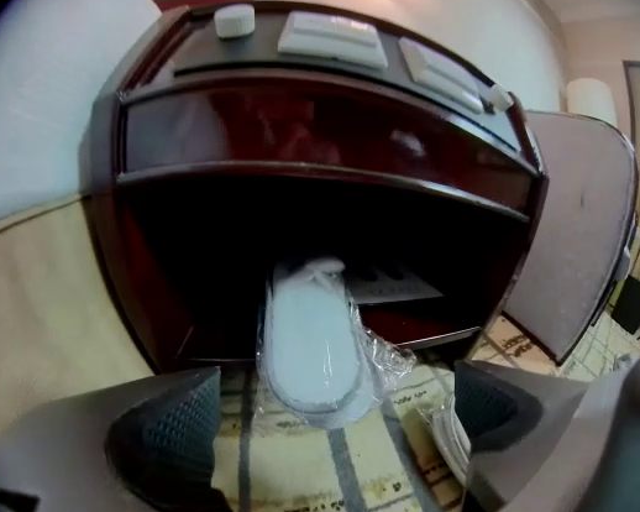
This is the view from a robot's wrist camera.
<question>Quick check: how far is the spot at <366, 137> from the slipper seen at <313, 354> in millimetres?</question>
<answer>Roughly 178 millimeters.</answer>
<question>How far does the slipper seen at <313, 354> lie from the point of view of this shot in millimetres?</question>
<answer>About 147 millimeters from the camera.</answer>
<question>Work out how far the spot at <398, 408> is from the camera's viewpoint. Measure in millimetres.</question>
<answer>219 millimeters.</answer>
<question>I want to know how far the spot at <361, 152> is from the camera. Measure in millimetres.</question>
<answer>The depth is 130 millimeters.</answer>
